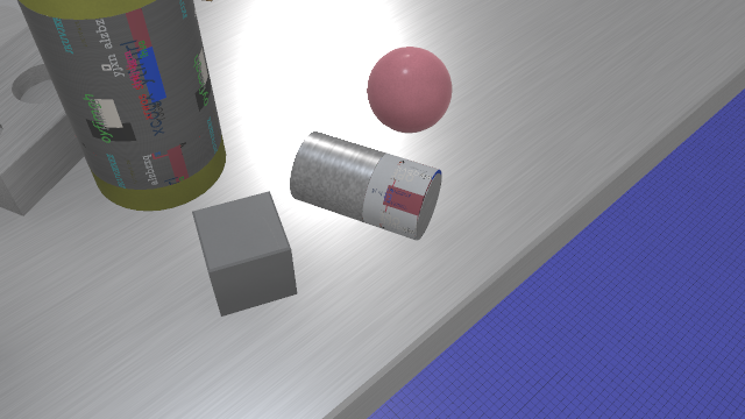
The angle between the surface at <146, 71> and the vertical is 0 deg.
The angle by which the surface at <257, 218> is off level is 0 deg.
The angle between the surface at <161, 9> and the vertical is 0 deg.
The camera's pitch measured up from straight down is 41 deg.
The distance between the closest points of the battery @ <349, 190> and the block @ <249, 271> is 1.6 cm.
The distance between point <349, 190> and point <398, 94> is 6.0 cm.
